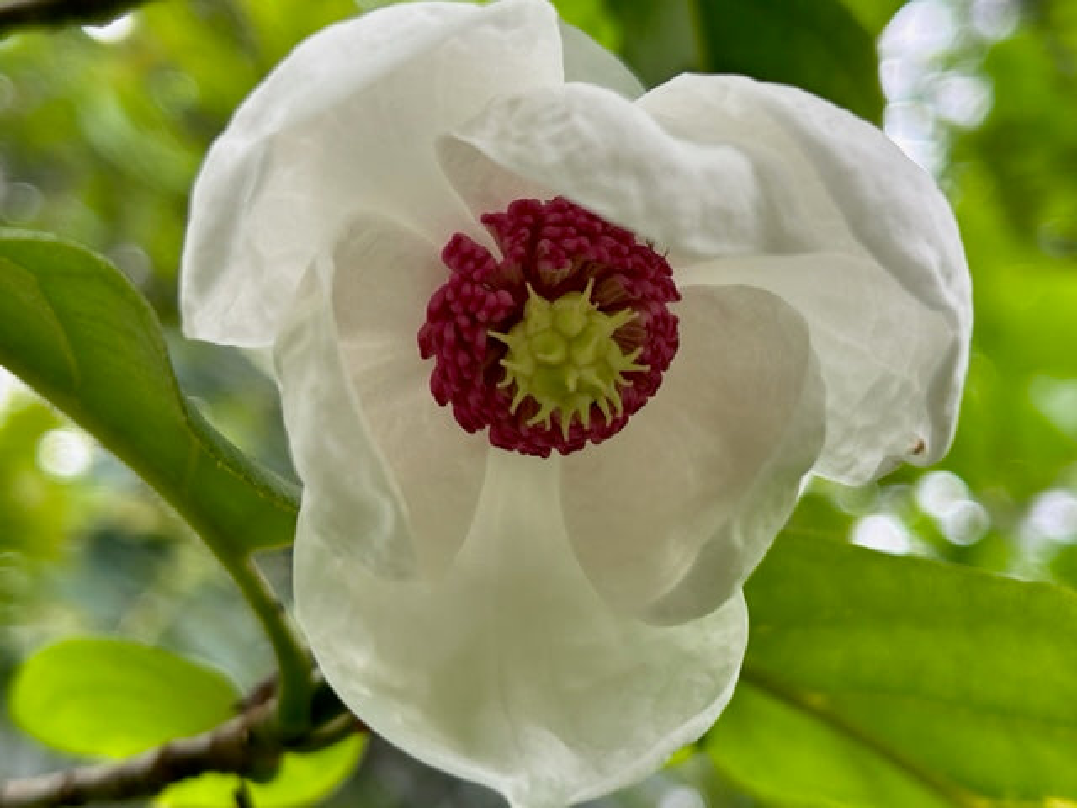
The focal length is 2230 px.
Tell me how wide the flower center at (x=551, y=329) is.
Close to 2.7 cm.
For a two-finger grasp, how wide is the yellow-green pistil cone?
Probably around 1.6 cm.
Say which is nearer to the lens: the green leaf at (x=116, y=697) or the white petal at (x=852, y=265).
The white petal, it seems.
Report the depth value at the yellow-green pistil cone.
It's roughly 24.1 cm from the lens.
